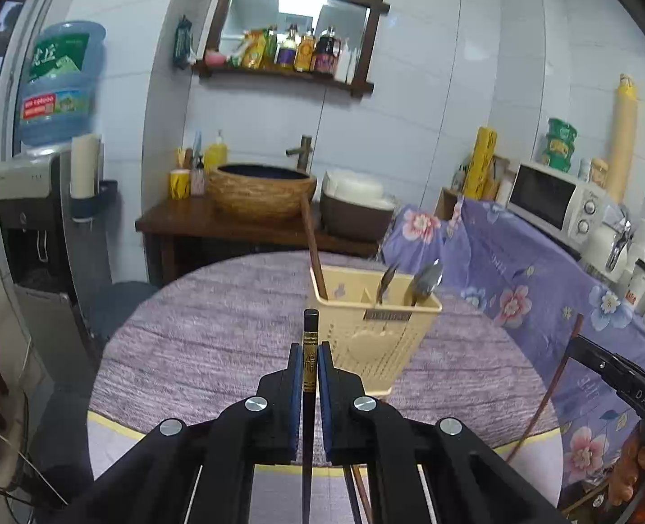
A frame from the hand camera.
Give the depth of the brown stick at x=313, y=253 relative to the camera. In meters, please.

~0.297 m

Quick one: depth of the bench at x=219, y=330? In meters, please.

~0.392 m

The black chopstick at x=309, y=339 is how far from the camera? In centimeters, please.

~11.6 cm

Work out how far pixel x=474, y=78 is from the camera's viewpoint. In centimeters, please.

~104.5 cm

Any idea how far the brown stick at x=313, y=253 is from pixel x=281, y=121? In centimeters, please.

~98.7 cm

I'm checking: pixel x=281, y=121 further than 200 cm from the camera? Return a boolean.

False

